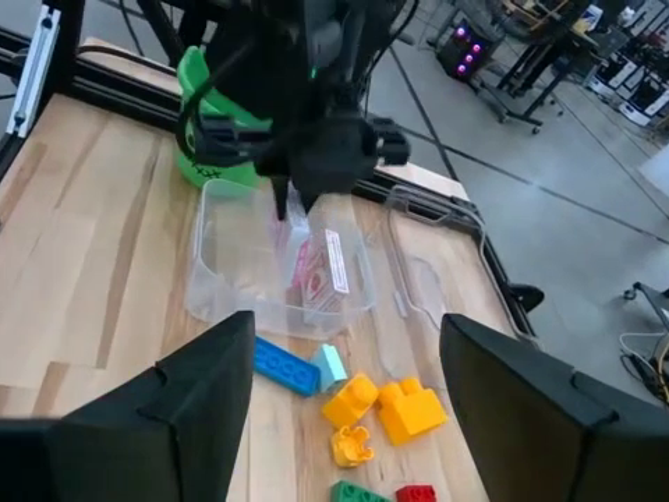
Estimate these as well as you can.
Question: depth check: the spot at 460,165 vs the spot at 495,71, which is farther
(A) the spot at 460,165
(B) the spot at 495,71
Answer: B

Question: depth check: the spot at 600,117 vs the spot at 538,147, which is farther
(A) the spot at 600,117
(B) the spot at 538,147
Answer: A

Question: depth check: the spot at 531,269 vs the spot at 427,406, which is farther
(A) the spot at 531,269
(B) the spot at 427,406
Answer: A

